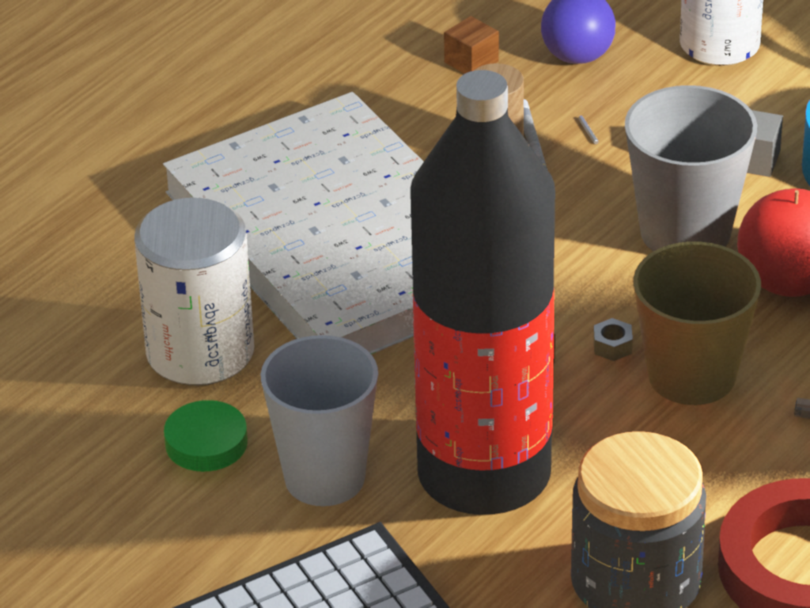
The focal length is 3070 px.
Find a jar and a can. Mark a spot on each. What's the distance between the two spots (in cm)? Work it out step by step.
Jar: at (637, 523), depth ≈ 184.1 cm
Can: at (194, 290), depth ≈ 201.7 cm
Difference in the image plane ≈ 31.1 cm
Depth difference = 201.7 - 184.1 = 17.6 cm
Total distance = sqrt(difference in the image plane^2 + depth difference^2) = sqrt(31.1^2 + 17.6^2) = 35.7 cm
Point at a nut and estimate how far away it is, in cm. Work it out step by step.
Position in the image: (613, 332)
Opposite edges: (593, 339), (632, 339)
Size in the image = 632 - 593 = 39 px
True size ≈ 2.6 cm
Distance = focal length * true size / size in the image = 3070 * 2.6 / 39 = 204.7 cm
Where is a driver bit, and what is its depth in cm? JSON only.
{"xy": [588, 130], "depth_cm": 227.7}
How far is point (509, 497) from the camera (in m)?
1.969
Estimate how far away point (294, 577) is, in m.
1.913
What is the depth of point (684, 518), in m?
1.855
